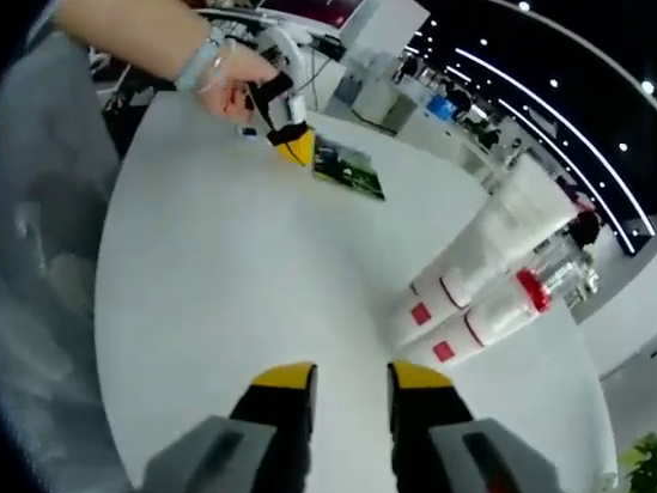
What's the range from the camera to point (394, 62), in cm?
294.1 cm

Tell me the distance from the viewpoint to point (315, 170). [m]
0.349 m

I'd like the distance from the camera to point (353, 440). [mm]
141 mm

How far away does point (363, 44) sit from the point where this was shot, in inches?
120.1 in

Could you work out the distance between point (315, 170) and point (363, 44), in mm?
4180 mm

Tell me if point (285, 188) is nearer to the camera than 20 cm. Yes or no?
No

